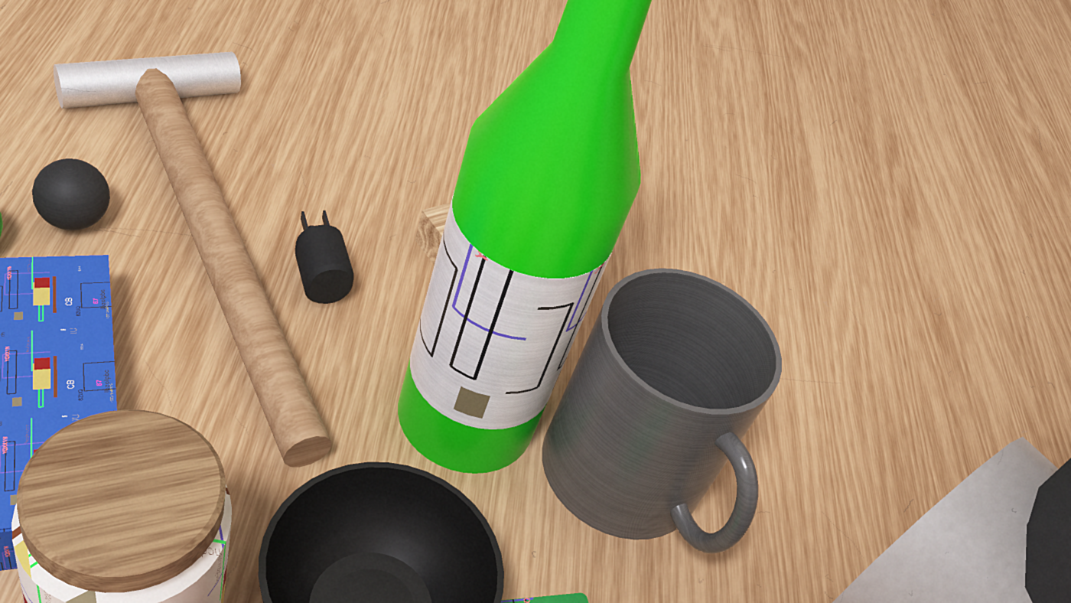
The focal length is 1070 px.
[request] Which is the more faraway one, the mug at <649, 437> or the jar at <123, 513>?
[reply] the mug
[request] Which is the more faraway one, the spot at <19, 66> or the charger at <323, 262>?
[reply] the spot at <19, 66>
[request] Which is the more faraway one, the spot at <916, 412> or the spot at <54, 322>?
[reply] the spot at <916, 412>
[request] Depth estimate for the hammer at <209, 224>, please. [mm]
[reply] 598 mm
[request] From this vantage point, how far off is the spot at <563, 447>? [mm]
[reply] 547 mm
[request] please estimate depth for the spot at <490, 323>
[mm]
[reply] 477 mm
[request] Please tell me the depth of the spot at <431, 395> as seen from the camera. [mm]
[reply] 528 mm
